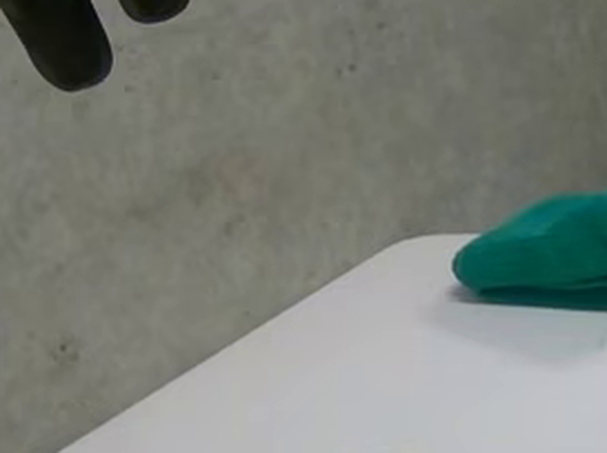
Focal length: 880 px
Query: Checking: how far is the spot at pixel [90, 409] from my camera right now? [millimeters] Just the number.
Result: 778
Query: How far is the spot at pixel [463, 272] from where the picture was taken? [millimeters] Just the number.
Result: 753
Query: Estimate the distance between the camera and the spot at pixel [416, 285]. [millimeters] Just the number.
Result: 861
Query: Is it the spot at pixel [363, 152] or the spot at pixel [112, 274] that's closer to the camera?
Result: spot at pixel [112, 274]
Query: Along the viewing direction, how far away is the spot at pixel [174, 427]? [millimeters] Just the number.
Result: 723
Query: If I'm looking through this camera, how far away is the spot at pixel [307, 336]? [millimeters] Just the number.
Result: 827
